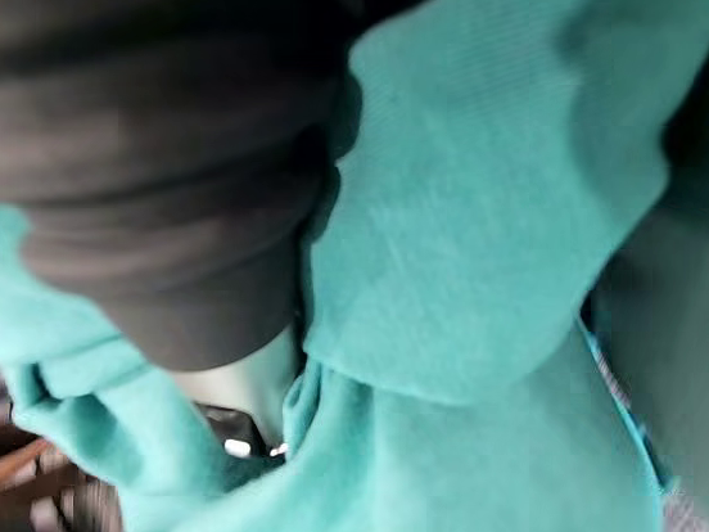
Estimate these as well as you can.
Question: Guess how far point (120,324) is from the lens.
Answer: 92 millimeters.

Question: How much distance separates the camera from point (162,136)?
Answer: 72 millimeters.

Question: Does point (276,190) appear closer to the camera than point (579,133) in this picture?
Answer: No.

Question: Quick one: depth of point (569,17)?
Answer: 69 millimeters.

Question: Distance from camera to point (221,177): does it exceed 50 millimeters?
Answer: Yes.

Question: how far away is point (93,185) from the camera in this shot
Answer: 78 millimeters.

